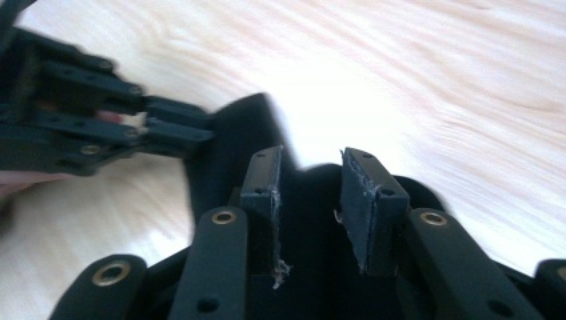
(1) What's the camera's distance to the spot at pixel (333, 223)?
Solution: 169 mm
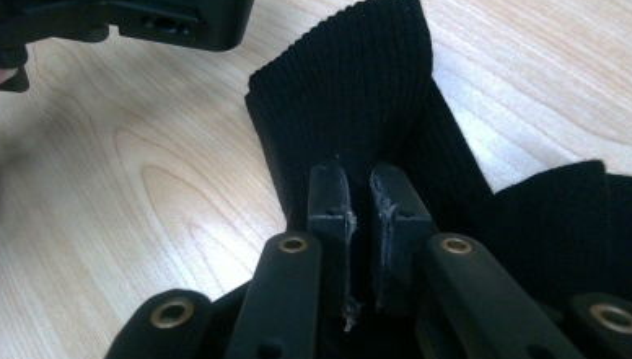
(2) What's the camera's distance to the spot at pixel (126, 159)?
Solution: 168 mm
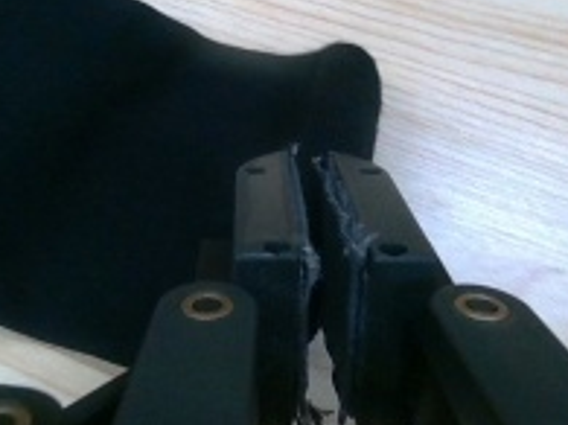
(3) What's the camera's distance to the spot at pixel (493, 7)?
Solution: 177 mm
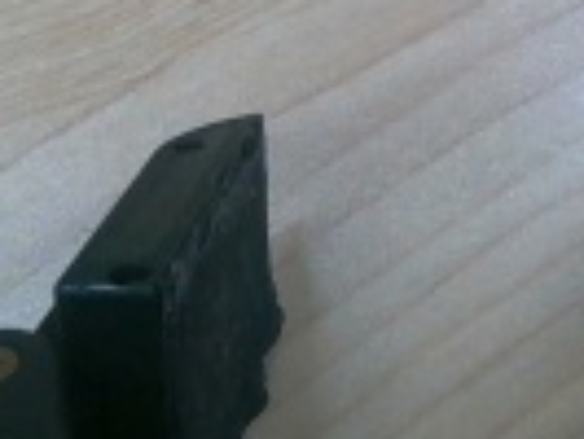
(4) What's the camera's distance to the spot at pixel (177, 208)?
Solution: 78 mm
